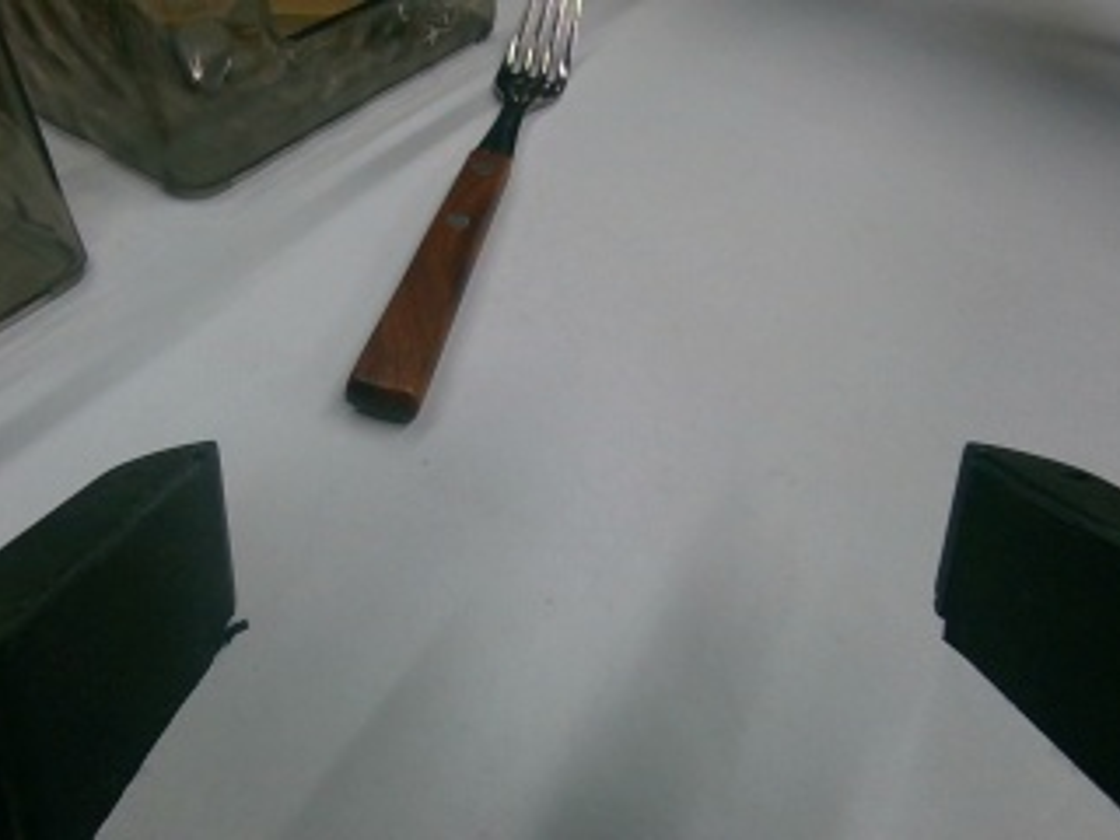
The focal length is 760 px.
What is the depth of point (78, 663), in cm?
6.3
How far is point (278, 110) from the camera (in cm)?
21.2
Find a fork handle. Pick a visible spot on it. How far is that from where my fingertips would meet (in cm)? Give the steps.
Where the fingertips would meet: at (579, 469), depth ≈ 11.4 cm
Fork handle: at (393, 372), depth ≈ 16.5 cm
Forward = object depth - fingertip depth = 16.5 - 11.4 = 5.1 cm
Right of the fingertips ≈ -3.6 cm
Down from the fingertips ≈ -1.8 cm
Straight-line distance = sqrt(forward^2 + right^2 + down^2) = sqrt(5.1^2 + (-3.6)^2 + (-1.8)^2) = 6.5 cm
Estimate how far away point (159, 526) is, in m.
0.075
